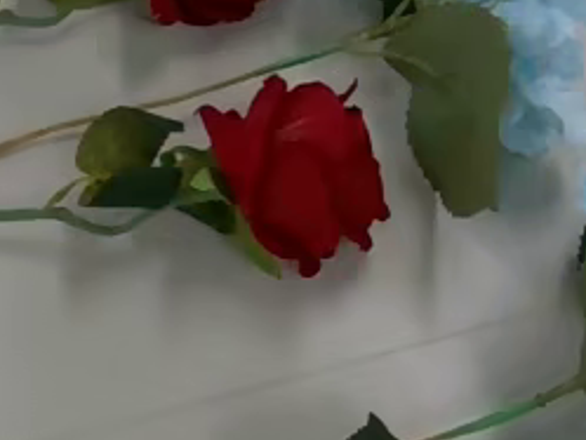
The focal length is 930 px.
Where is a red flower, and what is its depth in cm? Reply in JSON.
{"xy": [302, 172], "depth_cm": 36.2}
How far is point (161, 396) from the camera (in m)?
0.389
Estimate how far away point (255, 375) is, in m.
0.392
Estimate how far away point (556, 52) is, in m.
0.387
